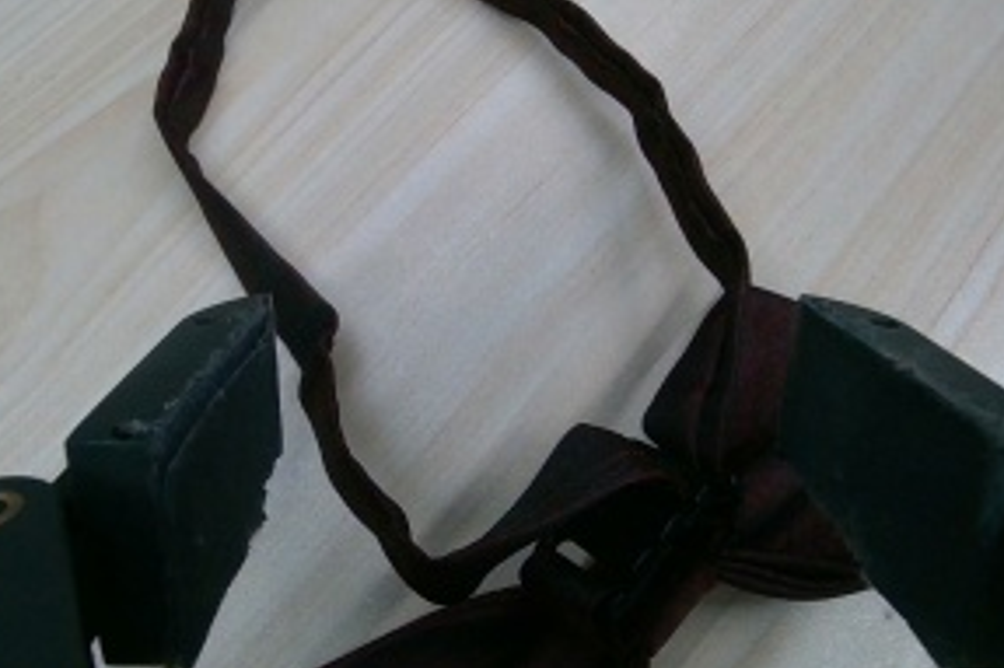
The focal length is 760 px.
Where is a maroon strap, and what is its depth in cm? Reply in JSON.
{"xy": [690, 515], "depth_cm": 10.8}
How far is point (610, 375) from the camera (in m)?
0.147
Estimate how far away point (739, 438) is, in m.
0.120
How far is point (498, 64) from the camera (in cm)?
17.8
